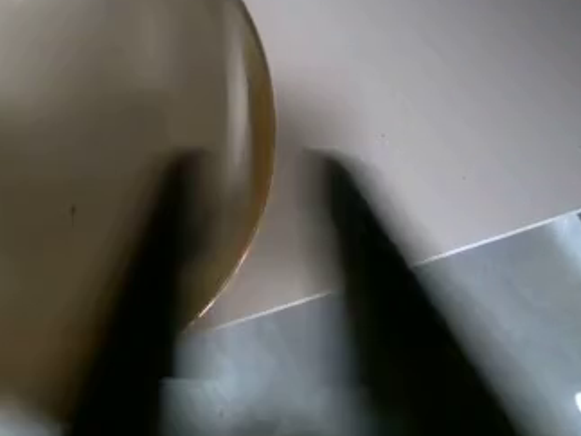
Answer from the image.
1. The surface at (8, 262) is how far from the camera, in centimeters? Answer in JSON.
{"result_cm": 17.0}
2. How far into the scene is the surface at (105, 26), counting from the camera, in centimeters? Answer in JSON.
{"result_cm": 16.0}
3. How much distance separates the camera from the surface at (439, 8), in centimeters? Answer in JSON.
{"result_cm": 16.7}
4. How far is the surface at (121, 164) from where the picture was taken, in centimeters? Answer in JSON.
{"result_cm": 16.5}
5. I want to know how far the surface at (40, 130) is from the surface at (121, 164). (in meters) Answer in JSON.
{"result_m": 0.029}
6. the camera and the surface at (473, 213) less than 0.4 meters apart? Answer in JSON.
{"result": true}
